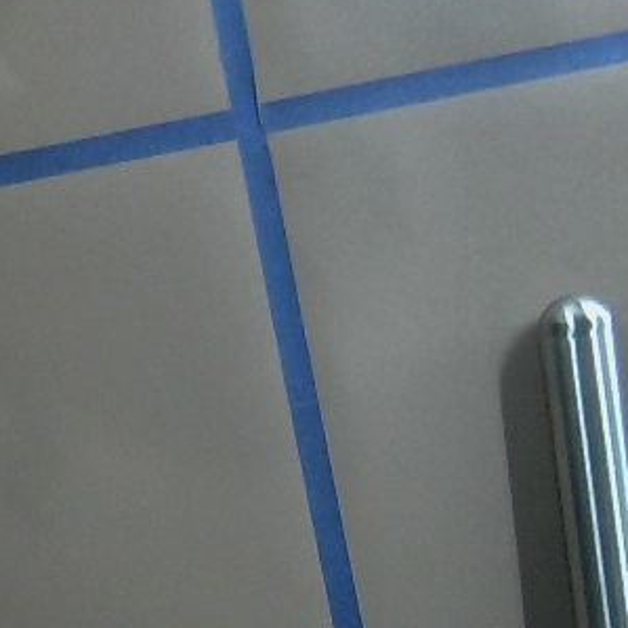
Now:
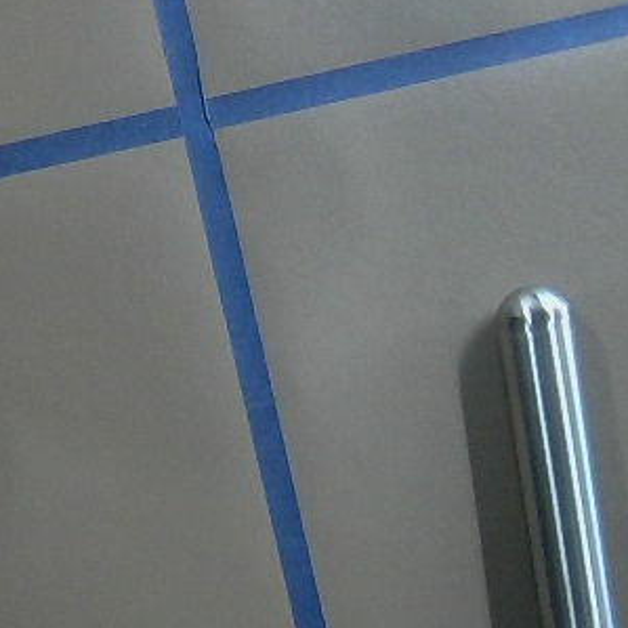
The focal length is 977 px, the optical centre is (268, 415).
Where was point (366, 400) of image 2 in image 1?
[408, 402]
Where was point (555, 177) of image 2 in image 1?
[599, 188]
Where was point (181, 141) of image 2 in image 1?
[234, 144]
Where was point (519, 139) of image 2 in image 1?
[565, 150]
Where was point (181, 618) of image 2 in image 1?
[221, 613]
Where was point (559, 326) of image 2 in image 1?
[601, 334]
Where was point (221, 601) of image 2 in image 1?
[260, 597]
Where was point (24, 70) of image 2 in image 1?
[82, 71]
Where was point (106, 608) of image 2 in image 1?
[146, 600]
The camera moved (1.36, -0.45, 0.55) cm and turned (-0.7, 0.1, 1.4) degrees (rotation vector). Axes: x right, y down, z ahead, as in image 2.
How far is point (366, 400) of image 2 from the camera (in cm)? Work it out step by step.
Same point in image 1: (408, 402)
Lens distortion: small
With the camera's turn undone = (408, 402) rotated by (0.7, -0.1, -1.4) degrees = (406, 387)
Parallax in x = 406 - 366 = 40 px
Pixels from centre = 406 - 268 = 138 px
Depth = (focal length × move right - pixels from centre × move ahead) / parallax = (977 × 1.36 - 138 × 0.55) / 40 = (1328.72 - 75.9) / 40 = 1252.82 / 40 = 31.3 cm
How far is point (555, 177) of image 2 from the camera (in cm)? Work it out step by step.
Same point in image 1: (599, 188)
Lens distortion: small
With the camera's turn undone = (599, 188) rotated by (0.7, -0.1, -1.4) degrees = (592, 167)
Parallax in x = 592 - 555 = 37 px
Pixels from centre = 592 - 268 = 324 px
Depth = (focal length × move right - pixels from centre × move ahead) / parallax = (977 × 1.36 - 324 × 0.55) / 37 = (1328.72 - 178.2) / 37 = 1150.52 / 37 = 31.1 cm
